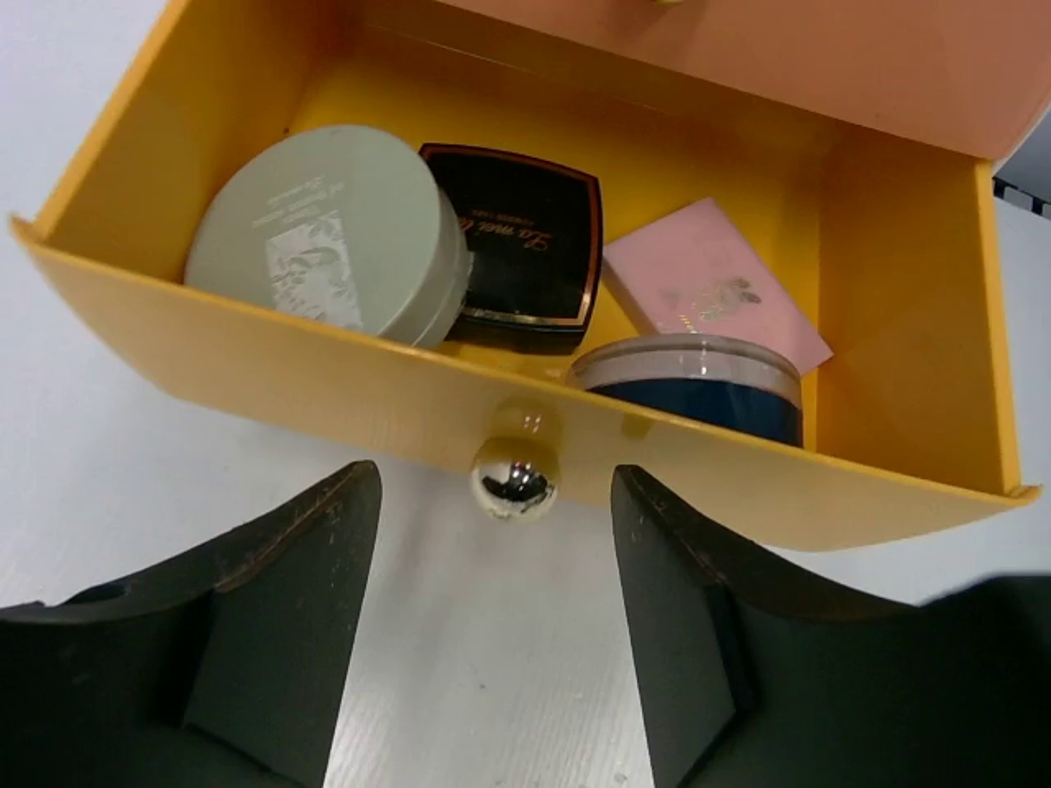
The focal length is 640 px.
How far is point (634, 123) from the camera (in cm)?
24.9
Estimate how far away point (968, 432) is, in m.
0.16
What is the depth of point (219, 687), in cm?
7.2
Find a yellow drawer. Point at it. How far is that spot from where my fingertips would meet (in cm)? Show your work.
Where the fingertips would meet: at (495, 477), depth ≈ 14.9 cm
Yellow drawer: at (871, 222), depth ≈ 21.6 cm
Forward = object depth - fingertip depth = 21.6 - 14.9 = 6.7 cm
Right of the fingertips ≈ 12.5 cm
Down from the fingertips ≈ -7.9 cm
Distance = √(forward² + right² + down²) = √(6.7² + 12.5² + (-7.9)²) = 16.2 cm
